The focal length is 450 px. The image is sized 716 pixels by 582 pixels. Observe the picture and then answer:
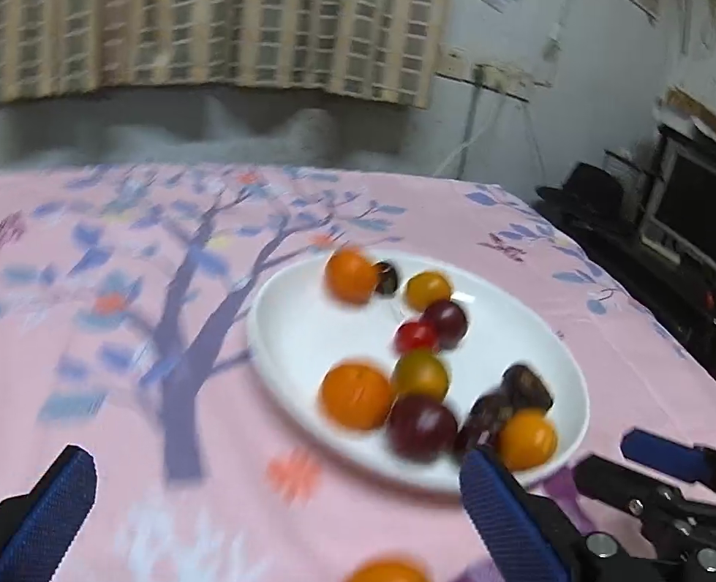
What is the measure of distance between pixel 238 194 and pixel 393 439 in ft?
1.328

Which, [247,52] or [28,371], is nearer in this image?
[28,371]

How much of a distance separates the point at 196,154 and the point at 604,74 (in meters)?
1.343

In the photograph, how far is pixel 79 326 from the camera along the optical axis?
0.930 feet

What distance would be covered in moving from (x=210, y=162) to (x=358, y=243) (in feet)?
2.308

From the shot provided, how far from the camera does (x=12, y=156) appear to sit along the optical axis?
2.677 feet

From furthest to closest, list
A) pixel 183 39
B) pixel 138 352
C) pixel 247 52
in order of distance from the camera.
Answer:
pixel 247 52, pixel 183 39, pixel 138 352

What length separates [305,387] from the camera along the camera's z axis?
28.1 centimetres

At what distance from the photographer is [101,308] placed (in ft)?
1.006

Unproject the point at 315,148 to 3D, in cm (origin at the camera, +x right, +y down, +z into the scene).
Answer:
(-9.9, -36.6, 111.0)

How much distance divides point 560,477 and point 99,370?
31.7cm

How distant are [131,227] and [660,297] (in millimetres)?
1174

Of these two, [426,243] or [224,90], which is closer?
[426,243]

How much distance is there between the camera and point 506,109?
1.228 meters

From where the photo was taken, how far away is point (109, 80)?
0.740 metres

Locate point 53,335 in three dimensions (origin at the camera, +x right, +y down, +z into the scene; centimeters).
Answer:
(-21.5, 2.9, 26.7)

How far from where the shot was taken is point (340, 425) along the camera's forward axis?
0.818ft

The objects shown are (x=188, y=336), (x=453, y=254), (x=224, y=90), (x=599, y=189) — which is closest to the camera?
(x=188, y=336)

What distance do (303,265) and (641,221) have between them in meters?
1.556

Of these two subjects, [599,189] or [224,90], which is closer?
[224,90]

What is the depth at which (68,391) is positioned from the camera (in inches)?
9.12

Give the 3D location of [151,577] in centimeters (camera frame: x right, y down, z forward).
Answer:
(-8.8, 12.9, 15.6)

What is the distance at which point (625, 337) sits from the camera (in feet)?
1.447
